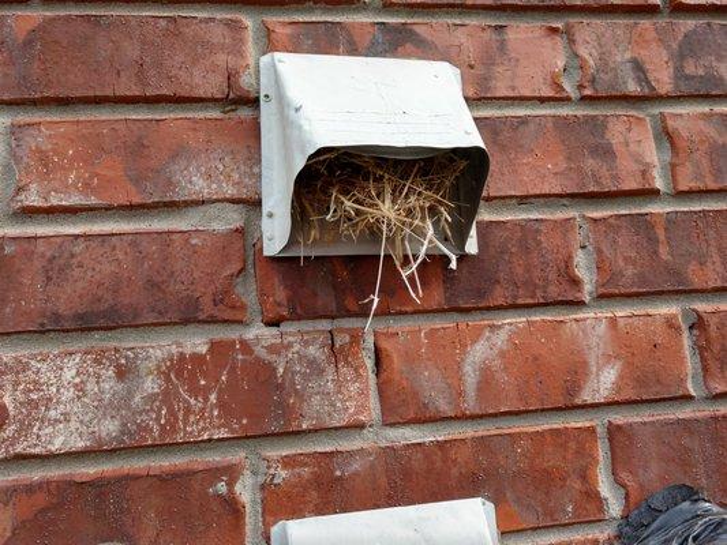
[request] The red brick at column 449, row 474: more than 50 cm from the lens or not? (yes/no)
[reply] Yes.
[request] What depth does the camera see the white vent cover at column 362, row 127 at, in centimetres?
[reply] Approximately 68 cm.
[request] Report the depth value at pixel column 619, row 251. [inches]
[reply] Approximately 30 in.
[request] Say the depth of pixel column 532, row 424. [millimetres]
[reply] Approximately 740 mm.
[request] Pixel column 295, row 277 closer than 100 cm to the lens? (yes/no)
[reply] Yes.
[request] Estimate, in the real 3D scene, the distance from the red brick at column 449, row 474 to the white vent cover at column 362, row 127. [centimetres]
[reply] Approximately 23 cm.
